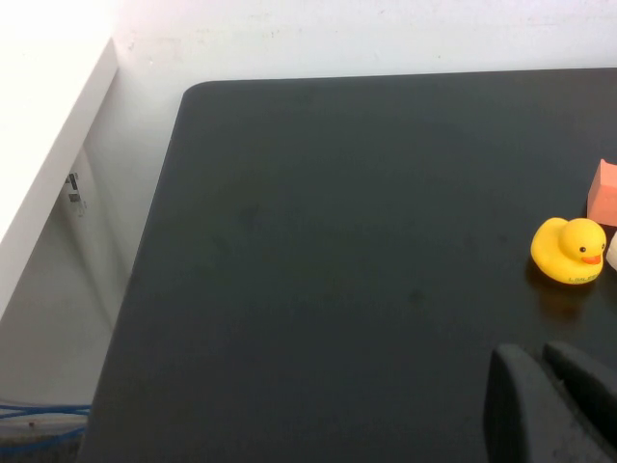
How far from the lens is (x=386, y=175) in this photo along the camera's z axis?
0.542 meters

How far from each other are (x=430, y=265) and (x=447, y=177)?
0.402ft

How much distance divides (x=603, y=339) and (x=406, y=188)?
204mm

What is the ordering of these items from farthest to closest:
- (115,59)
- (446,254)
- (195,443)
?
(115,59) > (446,254) > (195,443)

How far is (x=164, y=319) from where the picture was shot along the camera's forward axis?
41.1 centimetres

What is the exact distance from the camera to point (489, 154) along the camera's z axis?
0.565 meters

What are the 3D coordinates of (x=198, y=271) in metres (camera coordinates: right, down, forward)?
(-0.086, 0.026, 0.447)

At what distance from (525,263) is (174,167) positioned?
324mm

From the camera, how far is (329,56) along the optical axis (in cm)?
68.6

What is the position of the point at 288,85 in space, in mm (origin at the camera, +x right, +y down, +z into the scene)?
(-26, -176, 681)

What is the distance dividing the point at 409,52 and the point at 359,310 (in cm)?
39.0

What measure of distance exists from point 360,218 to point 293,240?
0.203ft

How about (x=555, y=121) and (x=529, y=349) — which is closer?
(x=529, y=349)

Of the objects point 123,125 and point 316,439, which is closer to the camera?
point 316,439

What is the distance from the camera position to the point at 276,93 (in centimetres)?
66.7

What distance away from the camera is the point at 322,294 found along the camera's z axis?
42.7cm

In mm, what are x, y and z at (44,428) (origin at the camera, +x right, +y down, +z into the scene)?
(-516, 373, 1148)

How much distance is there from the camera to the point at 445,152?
1.865 feet

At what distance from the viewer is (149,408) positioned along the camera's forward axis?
35.7 centimetres

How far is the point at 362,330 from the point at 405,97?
1.123ft

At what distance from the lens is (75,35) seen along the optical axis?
656mm

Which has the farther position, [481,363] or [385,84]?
[385,84]

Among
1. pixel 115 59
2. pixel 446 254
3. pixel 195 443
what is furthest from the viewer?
pixel 115 59
